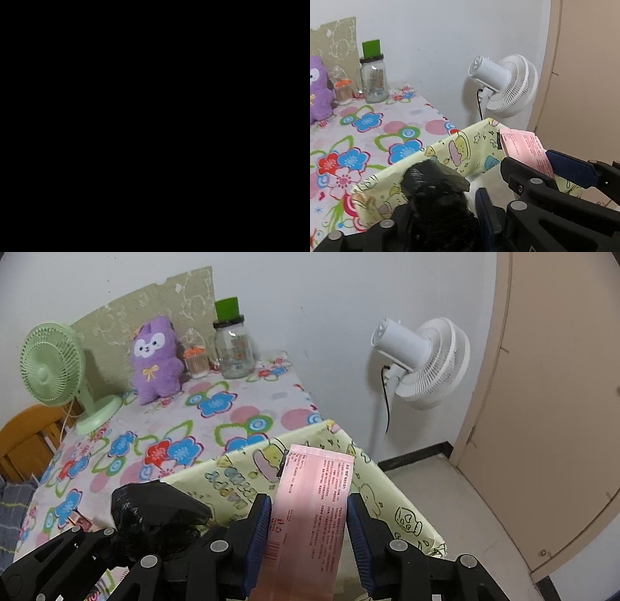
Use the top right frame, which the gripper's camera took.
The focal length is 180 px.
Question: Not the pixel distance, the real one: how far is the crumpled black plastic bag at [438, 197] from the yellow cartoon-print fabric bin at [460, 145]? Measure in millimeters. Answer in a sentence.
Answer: The direct distance between the crumpled black plastic bag at [438, 197] and the yellow cartoon-print fabric bin at [460, 145] works out to 133 millimetres.

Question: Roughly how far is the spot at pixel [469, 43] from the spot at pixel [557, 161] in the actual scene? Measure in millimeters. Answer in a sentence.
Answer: As the crow flies, the spot at pixel [469, 43] to the spot at pixel [557, 161] is 708 millimetres.

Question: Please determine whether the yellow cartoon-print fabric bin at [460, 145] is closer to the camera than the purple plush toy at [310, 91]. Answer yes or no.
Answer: yes

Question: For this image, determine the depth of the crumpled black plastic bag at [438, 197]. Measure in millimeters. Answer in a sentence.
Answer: The camera sees the crumpled black plastic bag at [438, 197] at a depth of 72 millimetres.

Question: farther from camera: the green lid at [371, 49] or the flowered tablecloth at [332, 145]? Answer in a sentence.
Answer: Looking at the green lid at [371, 49] and the flowered tablecloth at [332, 145], the one further back is the green lid.

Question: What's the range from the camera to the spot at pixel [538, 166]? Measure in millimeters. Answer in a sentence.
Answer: The estimated depth of the spot at pixel [538, 166] from the camera is 134 millimetres.

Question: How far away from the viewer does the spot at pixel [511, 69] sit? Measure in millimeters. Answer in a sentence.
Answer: From the lens, the spot at pixel [511, 69] is about 685 millimetres away.

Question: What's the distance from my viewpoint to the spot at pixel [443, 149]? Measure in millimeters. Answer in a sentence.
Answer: The spot at pixel [443, 149] has a depth from the camera of 191 millimetres.

